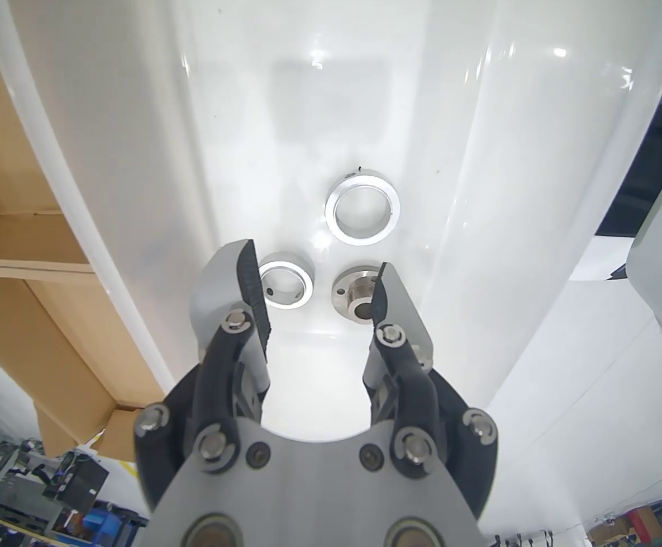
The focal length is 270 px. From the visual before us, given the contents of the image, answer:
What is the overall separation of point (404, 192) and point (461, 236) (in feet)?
0.19

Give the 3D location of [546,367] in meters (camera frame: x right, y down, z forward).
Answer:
(1.114, 0.483, 1.390)

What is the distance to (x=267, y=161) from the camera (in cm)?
17.2

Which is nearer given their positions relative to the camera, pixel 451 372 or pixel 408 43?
pixel 408 43

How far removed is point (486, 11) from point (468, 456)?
0.645ft

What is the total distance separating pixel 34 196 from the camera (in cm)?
18.8

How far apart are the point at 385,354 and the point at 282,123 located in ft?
0.48

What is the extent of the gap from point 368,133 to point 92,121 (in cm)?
13.9

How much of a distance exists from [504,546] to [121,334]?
13.006ft

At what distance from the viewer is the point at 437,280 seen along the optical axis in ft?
0.74

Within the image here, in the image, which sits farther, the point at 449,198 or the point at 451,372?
the point at 451,372

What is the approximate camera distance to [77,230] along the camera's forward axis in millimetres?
98

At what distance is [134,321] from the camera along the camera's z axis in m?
0.13

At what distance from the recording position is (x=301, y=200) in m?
0.19

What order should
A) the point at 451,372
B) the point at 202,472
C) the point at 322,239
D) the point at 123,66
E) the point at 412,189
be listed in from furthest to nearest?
the point at 451,372 → the point at 322,239 → the point at 412,189 → the point at 123,66 → the point at 202,472

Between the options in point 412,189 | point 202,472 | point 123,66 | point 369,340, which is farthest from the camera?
point 369,340

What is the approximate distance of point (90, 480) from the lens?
96.43 inches

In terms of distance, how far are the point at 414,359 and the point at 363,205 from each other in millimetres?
127

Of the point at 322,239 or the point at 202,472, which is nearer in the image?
the point at 202,472

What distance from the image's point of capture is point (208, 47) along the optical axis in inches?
5.42

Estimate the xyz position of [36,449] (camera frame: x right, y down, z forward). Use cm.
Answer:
(-315.7, 190.8, 240.3)

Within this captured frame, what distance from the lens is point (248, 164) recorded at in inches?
6.83

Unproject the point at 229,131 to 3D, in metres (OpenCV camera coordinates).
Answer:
(-0.064, -0.090, 0.162)
